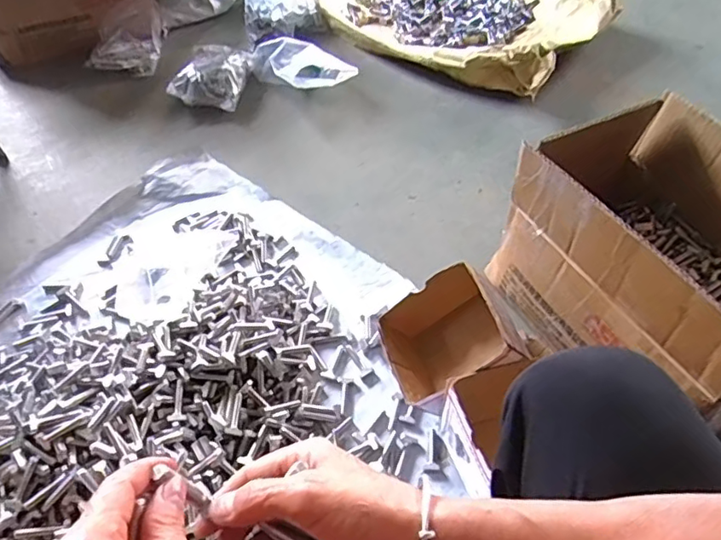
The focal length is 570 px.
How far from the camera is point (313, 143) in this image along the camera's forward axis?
111.0 cm

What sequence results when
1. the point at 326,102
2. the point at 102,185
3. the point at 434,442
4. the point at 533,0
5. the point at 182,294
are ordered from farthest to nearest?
the point at 533,0
the point at 326,102
the point at 102,185
the point at 182,294
the point at 434,442

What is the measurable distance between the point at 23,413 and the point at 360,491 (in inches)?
21.43

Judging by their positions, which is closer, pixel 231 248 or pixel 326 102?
pixel 231 248

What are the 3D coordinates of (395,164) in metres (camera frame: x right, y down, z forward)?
(0.067, -0.198, 1.073)

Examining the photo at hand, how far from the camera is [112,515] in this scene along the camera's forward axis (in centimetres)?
24.4

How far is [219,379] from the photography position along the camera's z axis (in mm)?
729

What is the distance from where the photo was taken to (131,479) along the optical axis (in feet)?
0.882

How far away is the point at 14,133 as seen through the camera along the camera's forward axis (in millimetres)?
1129

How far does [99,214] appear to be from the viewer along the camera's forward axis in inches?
38.65

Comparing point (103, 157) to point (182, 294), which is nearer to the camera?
point (182, 294)

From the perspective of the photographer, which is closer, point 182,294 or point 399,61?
point 182,294

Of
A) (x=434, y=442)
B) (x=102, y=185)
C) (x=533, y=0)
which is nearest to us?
(x=434, y=442)

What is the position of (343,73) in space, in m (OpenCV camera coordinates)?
(-0.036, -0.407, 1.180)

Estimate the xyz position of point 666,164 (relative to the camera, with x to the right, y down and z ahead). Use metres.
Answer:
(0.420, -0.145, 0.783)

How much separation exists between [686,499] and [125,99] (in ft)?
4.145

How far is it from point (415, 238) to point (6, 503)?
669mm

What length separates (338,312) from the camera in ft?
2.774

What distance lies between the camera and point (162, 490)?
279 mm

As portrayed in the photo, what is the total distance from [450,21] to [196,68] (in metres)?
0.604

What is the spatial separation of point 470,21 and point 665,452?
4.024ft

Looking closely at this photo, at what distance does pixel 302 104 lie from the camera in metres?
1.179

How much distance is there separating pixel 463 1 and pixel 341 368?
1.042 meters
